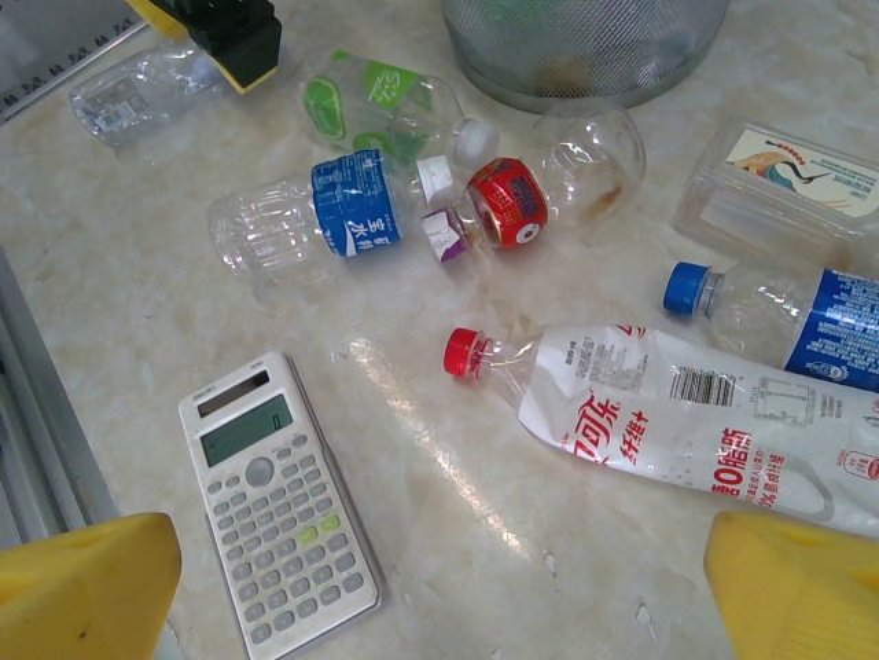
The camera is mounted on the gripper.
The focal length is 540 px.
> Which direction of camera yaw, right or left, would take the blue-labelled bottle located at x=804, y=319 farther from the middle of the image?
left
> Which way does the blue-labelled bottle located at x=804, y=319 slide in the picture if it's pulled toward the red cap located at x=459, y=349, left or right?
left
